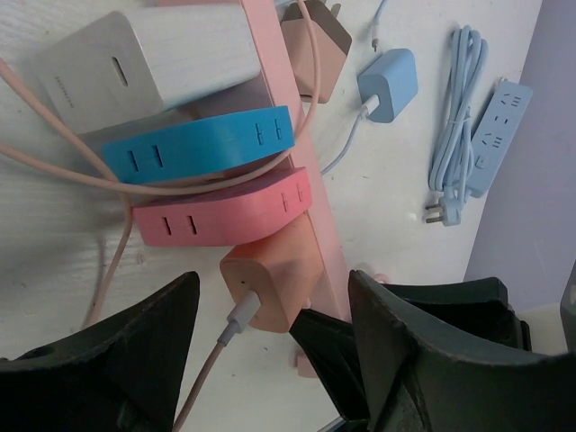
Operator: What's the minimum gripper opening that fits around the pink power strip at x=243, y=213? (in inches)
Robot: 0.8in
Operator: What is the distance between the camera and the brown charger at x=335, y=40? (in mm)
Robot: 206mm
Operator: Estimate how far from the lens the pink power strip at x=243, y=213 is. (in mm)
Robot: 121mm
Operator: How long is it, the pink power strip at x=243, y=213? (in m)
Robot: 0.070m
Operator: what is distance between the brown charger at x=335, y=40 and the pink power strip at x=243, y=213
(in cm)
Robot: 14.0cm
